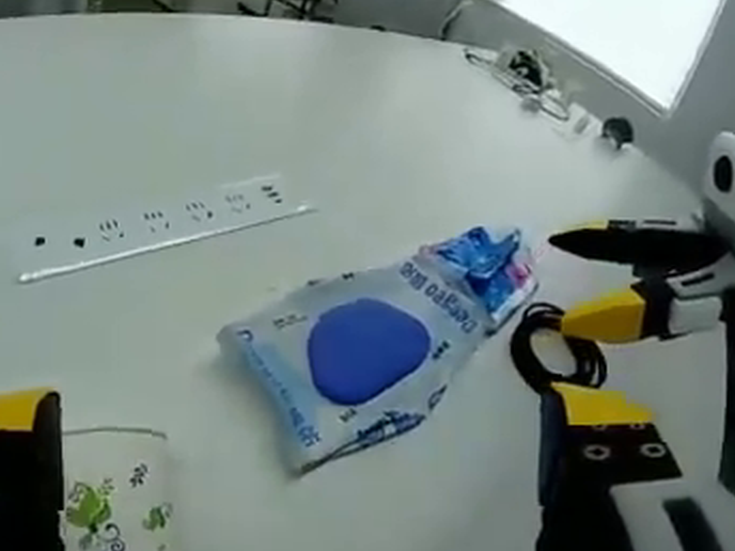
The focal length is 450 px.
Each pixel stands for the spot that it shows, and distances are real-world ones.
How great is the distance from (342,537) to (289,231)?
271 millimetres

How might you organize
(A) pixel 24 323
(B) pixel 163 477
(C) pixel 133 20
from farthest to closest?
(C) pixel 133 20, (A) pixel 24 323, (B) pixel 163 477

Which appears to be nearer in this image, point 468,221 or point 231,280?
point 231,280

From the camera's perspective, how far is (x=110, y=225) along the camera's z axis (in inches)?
12.79

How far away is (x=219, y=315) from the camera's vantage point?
1.042 feet

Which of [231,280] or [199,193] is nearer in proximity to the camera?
[231,280]

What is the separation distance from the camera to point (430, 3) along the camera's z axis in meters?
2.35

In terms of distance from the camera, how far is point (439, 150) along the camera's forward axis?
679 millimetres

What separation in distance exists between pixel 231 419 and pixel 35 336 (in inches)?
5.56

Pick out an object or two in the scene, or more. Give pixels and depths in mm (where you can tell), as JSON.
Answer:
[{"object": "small blue floral packet", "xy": [481, 263]}, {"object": "white power strip", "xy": [163, 225], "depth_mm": 352}]

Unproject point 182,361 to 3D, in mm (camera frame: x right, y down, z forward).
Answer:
(-120, 61, 278)

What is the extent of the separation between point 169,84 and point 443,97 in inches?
23.48

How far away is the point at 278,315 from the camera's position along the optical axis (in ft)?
1.05

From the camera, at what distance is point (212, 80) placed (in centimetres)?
57.1

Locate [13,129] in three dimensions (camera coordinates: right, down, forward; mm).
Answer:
(-365, -139, 343)

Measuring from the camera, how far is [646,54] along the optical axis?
172.2 centimetres

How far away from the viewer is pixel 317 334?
0.33 meters

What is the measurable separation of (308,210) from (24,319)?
0.939ft
